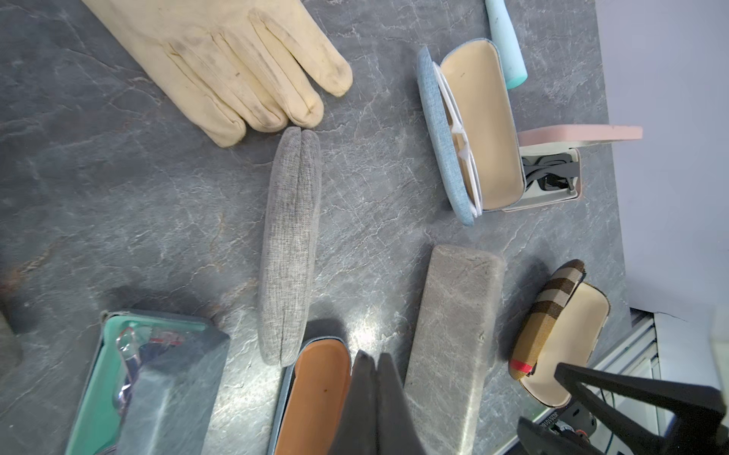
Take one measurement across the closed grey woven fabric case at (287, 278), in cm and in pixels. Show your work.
Physical size ≈ 15.2 cm
Opposite edges: (279, 366), (301, 129)
Size in the image = √((301 − 279)² + (366 − 129)²) = 238 px
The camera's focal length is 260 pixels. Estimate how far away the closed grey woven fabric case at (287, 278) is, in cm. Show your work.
Distance = focal length × physical size ÷ size in the image = 260 × 15.2 ÷ 238 = 16.6 cm
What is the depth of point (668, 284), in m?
0.43
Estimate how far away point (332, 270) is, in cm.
23.8
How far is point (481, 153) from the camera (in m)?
0.26
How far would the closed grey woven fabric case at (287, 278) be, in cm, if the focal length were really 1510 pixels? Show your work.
Distance = focal length × physical size ÷ size in the image = 1510 × 15.2 ÷ 238 = 96.4 cm
